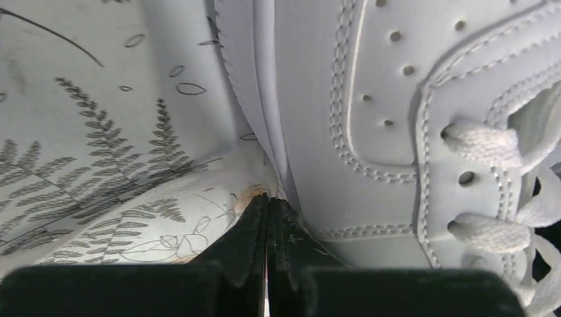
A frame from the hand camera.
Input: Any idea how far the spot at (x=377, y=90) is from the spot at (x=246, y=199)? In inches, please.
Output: 3.9 inches
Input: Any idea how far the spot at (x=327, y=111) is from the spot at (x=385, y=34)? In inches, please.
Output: 0.9 inches
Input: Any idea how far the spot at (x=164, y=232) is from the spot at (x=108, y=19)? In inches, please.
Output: 3.6 inches
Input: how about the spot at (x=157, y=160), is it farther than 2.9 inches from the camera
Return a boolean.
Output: true
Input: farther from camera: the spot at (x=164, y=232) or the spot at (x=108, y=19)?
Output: the spot at (x=164, y=232)
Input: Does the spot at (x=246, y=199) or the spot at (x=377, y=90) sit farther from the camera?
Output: the spot at (x=246, y=199)
